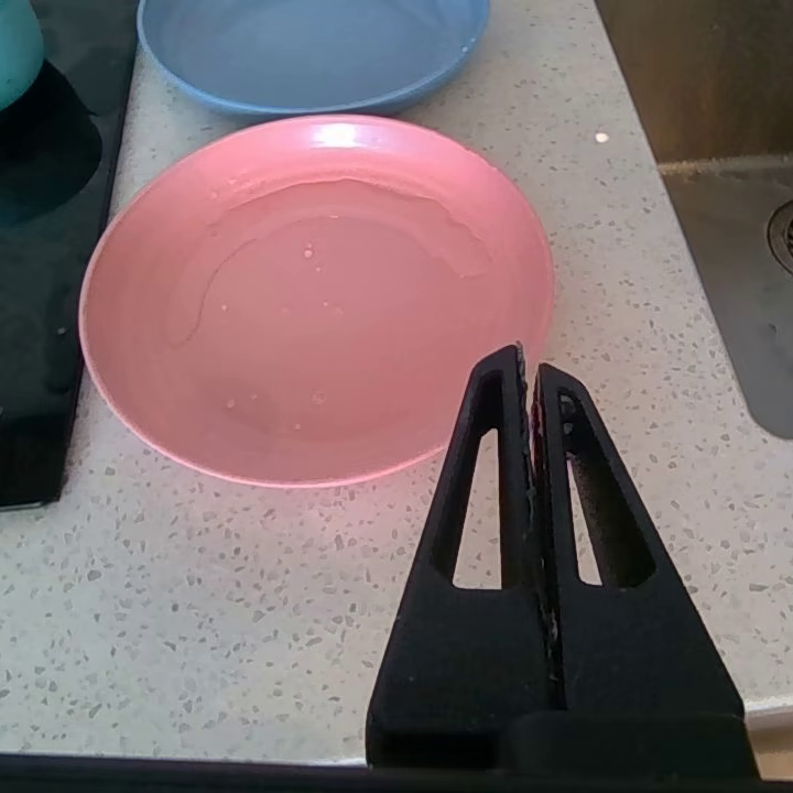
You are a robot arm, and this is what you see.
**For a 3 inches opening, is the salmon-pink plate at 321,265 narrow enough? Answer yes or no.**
No.

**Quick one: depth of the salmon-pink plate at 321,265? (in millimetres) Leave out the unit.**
342

